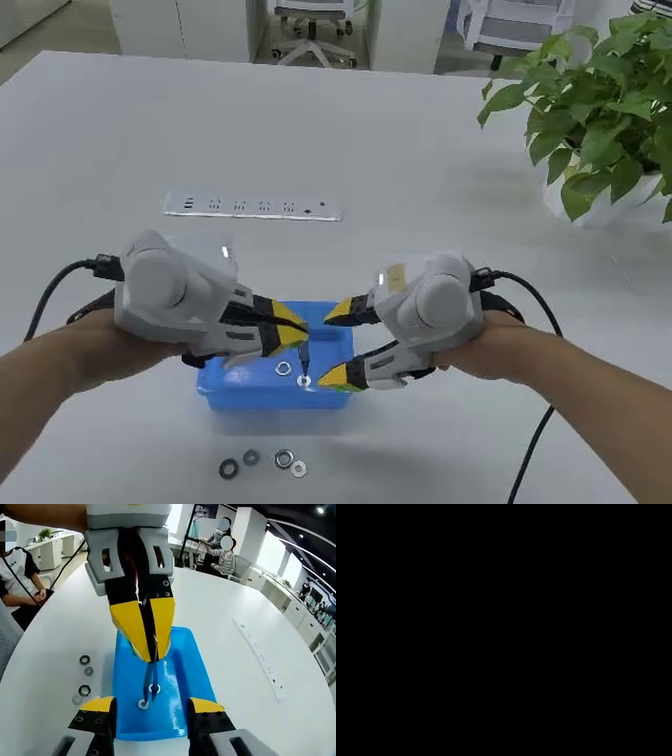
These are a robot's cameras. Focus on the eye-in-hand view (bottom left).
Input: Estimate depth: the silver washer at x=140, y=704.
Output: Roughly 17.3 centimeters.
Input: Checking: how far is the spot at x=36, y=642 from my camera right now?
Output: Around 19.3 centimeters.
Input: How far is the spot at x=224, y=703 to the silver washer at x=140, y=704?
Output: Roughly 14.2 centimeters in a straight line.
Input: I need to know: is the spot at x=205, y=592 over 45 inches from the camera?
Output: No.
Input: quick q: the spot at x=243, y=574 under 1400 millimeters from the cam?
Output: No.
